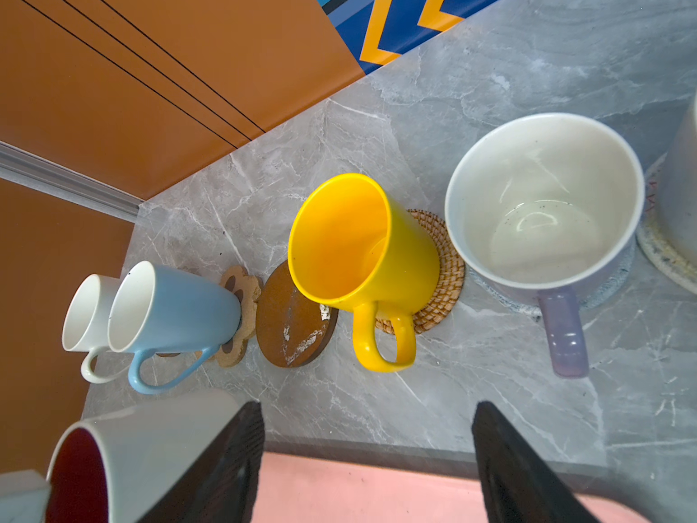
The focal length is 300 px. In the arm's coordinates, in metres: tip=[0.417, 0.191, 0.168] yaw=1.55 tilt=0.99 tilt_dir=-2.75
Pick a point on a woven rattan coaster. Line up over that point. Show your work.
Woven rattan coaster: at (429, 316)
Where the gripper would land: (484, 396)
Gap right in the picture ≈ -0.034 m
Gap up in the picture ≈ 0.054 m
Picture right, in the arm's axes = (cos(yaw), sin(yaw)) = (cos(1.55), sin(1.55)) = (0.021, 1.000)
Picture up, in the arm's axes = (-sin(yaw), cos(yaw)) = (-1.000, 0.021)
Move = gap right × picture right + gap up × picture up = -0.034 × (0.021, 1.000) + 0.054 × (-1.000, 0.021) = (-0.055, -0.033) m
Goal = tip + move = (0.417, 0.191) + (-0.055, -0.033) = (0.362, 0.158) m
Distance to move = √((-0.055)² + (-0.033)²) = 0.064 m
Already lined up (within 0.02 m)? 0.064 ≥ 0.02, so no
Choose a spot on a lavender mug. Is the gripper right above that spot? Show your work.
Lavender mug: at (546, 187)
Where the gripper would land: (484, 396)
Gap right in the picture ≈ 0.066 m
Gap up in the picture ≈ 0.122 m
Picture right, in the arm's axes = (cos(yaw), sin(yaw)) = (cos(1.55), sin(1.55)) = (0.021, 1.000)
Picture up, in the arm's axes = (-sin(yaw), cos(yaw)) = (-1.000, 0.021)
Move = gap right × picture right + gap up × picture up = 0.066 × (0.021, 1.000) + 0.122 × (-1.000, 0.021) = (-0.121, 0.069) m
Goal = tip + move = (0.417, 0.191) + (-0.121, 0.069) = (0.296, 0.260) m
Distance to move = √((-0.121)² + 0.069²) = 0.139 m
Lined up (within 0.02 m)? 0.139 ≥ 0.02, so no
